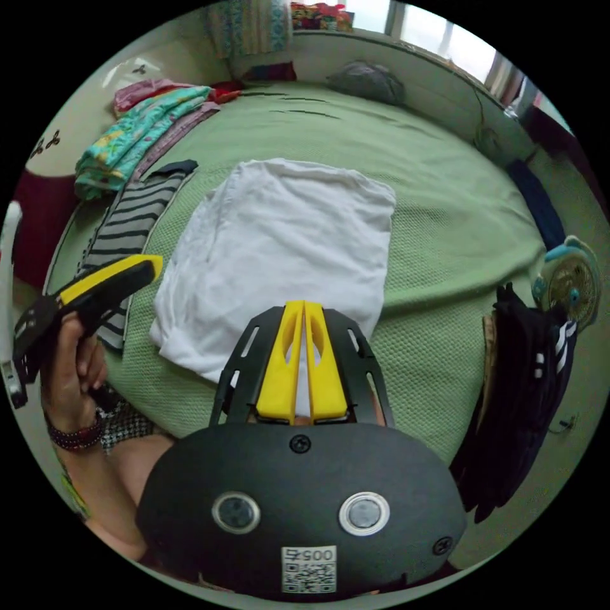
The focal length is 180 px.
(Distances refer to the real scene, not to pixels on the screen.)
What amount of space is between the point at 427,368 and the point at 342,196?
0.32 metres

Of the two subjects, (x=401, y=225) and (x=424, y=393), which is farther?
(x=401, y=225)

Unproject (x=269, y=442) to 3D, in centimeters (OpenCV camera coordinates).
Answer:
(-1.2, 4.1, 4.5)

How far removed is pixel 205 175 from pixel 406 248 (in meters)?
0.45

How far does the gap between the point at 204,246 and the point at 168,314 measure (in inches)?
4.62

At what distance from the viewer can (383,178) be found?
0.31 m

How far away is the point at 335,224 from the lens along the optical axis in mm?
258

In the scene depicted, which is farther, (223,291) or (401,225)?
(401,225)

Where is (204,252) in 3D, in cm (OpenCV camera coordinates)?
(-15.5, -8.7, 23.7)

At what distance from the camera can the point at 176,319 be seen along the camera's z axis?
0.22m

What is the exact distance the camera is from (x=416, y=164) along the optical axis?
0.34 metres

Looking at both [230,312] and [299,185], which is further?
[299,185]

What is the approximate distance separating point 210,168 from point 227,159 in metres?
0.05

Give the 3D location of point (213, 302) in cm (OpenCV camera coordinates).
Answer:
(-12.7, -1.0, 22.3)

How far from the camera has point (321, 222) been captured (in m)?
0.26

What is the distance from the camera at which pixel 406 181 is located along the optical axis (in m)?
0.31

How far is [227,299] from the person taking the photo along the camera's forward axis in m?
0.23

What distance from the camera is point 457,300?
0.25m

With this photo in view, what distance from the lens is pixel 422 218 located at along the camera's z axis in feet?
0.94

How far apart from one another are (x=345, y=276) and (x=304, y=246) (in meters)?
0.07

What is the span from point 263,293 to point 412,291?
0.23m
